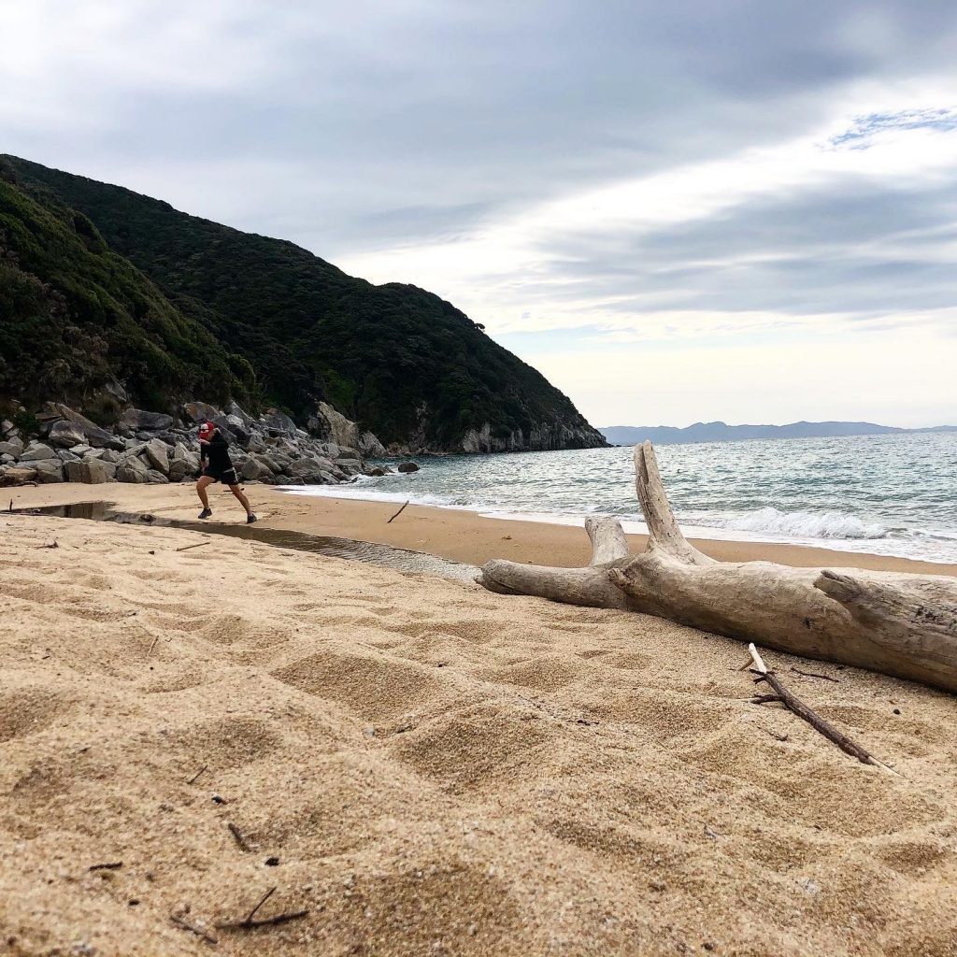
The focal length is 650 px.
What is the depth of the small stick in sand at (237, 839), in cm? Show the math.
Edges: (228, 822), (247, 852)
Real size: about 8.9 cm
Size in pixels = sqrt((247 - 228)^2 + (852 - 822)^2) = 36 px
Distance = focal length * real size / size in pixels = 650 * 8.9 / 36 = 160.7 cm
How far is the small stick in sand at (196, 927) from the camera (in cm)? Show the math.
Edges: (180, 909), (215, 944)
Real size: about 10.0 cm
Size in pixels = sqrt((215 - 180)^2 + (944 - 909)^2) = 49 px
Distance = focal length * real size / size in pixels = 650 * 10.0 / 49 = 132.7 cm
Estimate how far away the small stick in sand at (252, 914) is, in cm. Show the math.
Edges: (214, 925), (308, 912)
Real size: about 20.0 cm
Size in pixels = sqrt((308 - 214)^2 + (925 - 912)^2) = 95 px
Distance = focal length * real size / size in pixels = 650 * 20.0 / 95 = 136.8 cm
